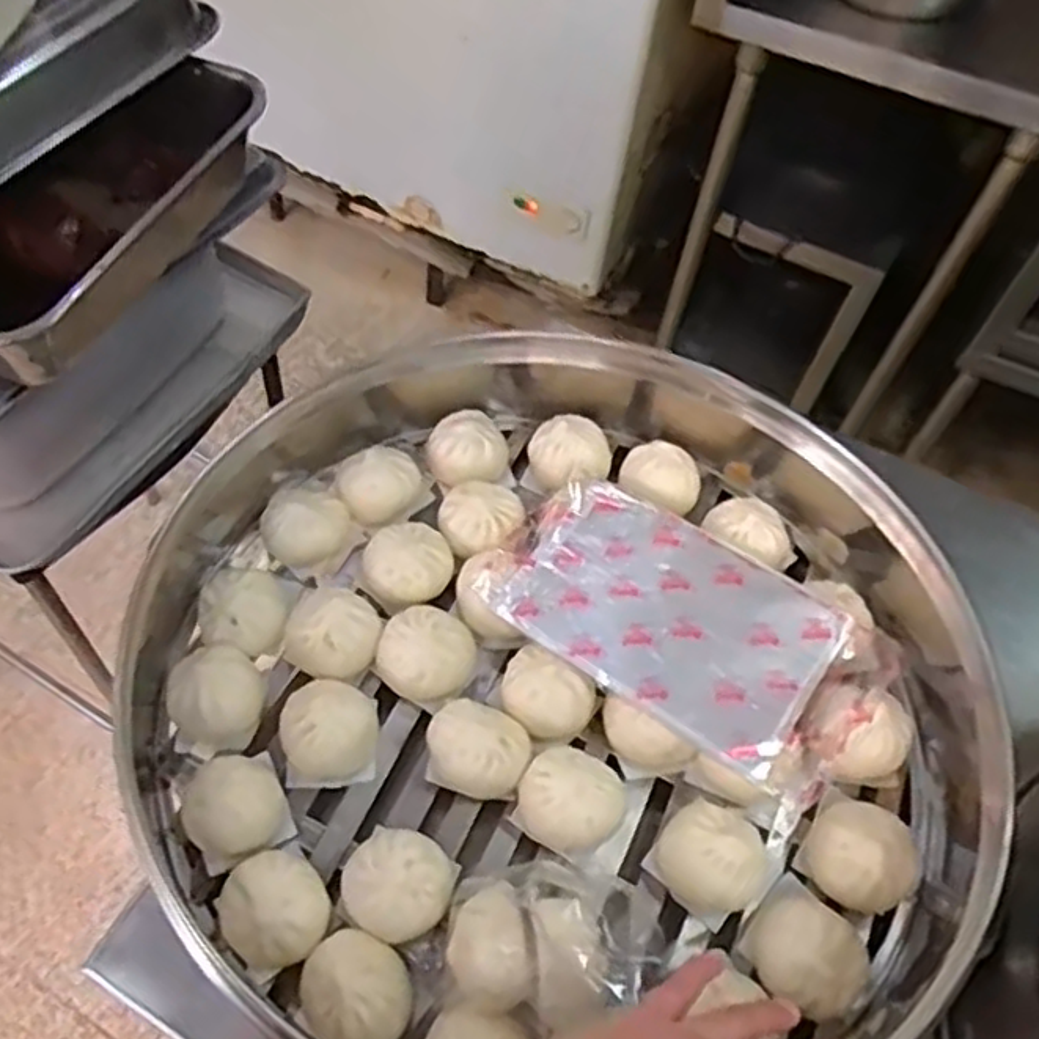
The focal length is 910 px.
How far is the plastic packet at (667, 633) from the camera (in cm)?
62.6
